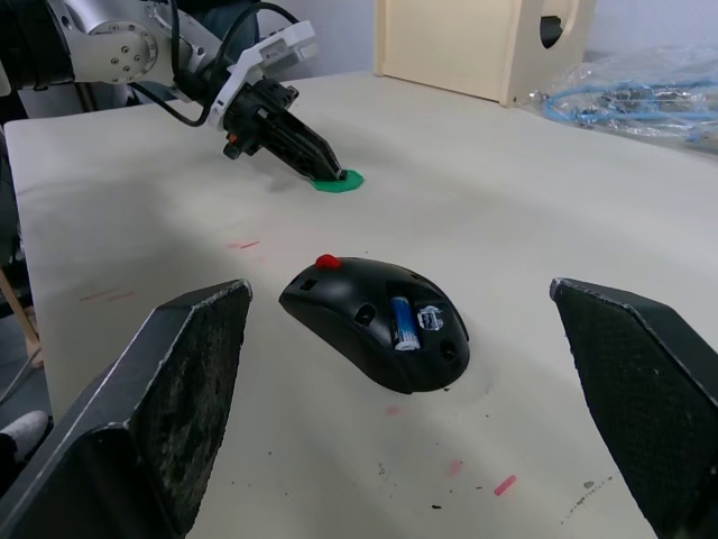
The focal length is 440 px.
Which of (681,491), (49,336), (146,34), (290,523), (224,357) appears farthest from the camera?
(146,34)

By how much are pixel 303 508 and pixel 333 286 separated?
10.4 centimetres

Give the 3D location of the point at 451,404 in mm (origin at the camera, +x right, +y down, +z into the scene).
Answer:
(42, 63, 195)

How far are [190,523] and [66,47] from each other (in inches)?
13.99

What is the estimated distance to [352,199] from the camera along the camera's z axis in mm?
370

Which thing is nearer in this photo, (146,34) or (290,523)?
(290,523)

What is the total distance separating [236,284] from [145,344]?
32mm

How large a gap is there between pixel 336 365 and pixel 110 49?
292 millimetres

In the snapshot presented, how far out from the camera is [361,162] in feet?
1.443

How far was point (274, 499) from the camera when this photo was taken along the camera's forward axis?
0.526 feet

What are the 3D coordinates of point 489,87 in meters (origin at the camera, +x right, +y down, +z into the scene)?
(0.187, -0.250, 0.618)

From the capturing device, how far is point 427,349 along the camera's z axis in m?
0.202

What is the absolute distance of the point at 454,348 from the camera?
20.8cm

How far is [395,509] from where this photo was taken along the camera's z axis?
156 millimetres

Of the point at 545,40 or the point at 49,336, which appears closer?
the point at 49,336

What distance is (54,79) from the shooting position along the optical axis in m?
0.315

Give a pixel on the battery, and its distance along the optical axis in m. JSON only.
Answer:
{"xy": [404, 323], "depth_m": 0.209}

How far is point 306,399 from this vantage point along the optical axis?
0.200 metres
